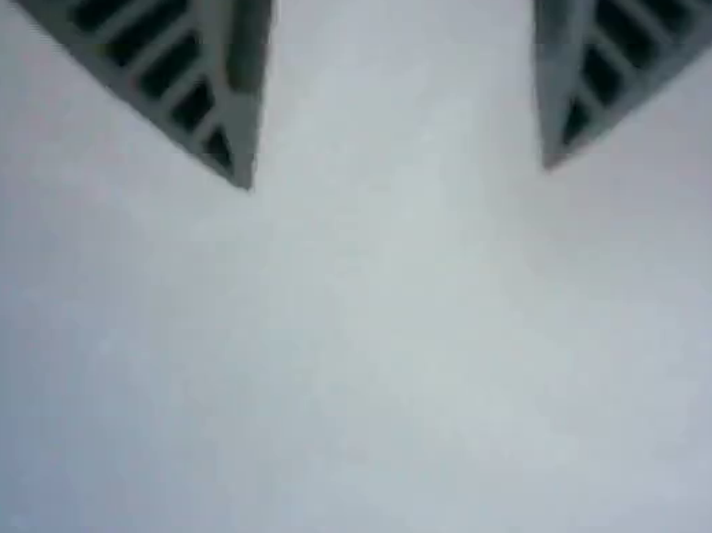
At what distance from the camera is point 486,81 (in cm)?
20.4

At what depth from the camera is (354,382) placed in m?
0.167

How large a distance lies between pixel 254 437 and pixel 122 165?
0.260 ft

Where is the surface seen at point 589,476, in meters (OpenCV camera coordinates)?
(0.065, 0.059, 0.180)

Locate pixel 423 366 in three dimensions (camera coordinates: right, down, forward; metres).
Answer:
(0.018, 0.028, 0.174)

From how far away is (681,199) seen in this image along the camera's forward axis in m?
0.214

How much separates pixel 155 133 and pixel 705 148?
0.181 meters

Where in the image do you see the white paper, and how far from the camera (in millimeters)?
(338, 393), 165 millimeters

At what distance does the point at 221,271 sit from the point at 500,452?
0.297 ft

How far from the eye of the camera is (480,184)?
0.635 ft

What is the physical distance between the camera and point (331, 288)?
17.1 cm

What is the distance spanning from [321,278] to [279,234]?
1.7 centimetres

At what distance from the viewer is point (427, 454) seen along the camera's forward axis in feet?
0.551

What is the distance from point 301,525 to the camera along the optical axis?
154 mm

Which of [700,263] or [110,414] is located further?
[700,263]

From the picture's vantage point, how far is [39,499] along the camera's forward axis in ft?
0.451
